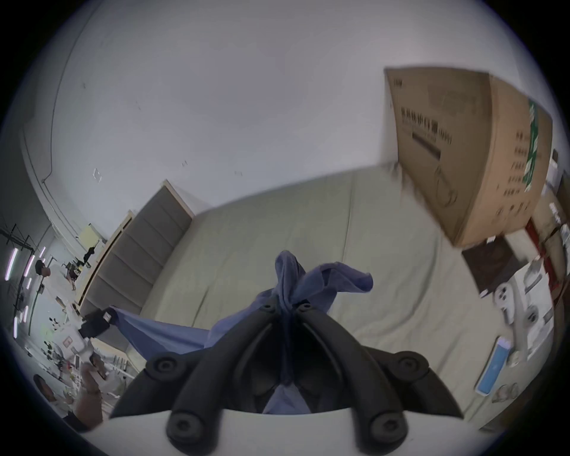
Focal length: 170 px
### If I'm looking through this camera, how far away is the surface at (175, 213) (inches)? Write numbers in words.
Forty-three inches

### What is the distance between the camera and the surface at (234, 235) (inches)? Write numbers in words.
Thirty-two inches

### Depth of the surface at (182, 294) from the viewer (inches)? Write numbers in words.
Twenty-six inches

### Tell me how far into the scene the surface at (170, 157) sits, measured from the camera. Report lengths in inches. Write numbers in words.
Thirty-six inches

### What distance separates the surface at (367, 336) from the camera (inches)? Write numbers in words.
Thirteen inches

